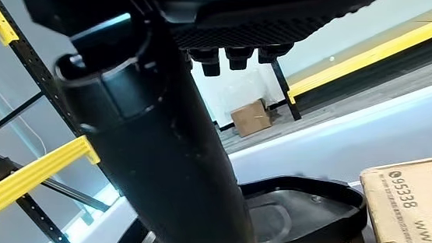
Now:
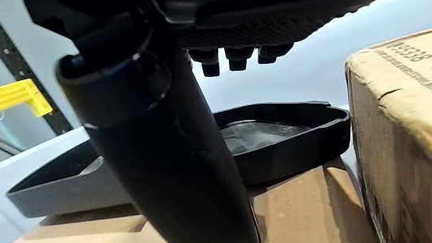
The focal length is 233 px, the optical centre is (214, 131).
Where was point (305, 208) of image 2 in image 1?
out of view
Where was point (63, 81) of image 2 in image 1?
on the gripper
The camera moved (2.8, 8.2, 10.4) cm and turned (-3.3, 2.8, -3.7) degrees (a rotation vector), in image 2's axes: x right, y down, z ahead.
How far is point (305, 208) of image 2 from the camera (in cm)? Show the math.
Match in image 1: out of view, so can't triangulate
Estimated depth ≈ 11.8 cm
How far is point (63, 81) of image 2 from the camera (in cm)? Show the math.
Match in image 1: it moves with the camera, so can't triangulate
Estimated depth ≈ 5.3 cm
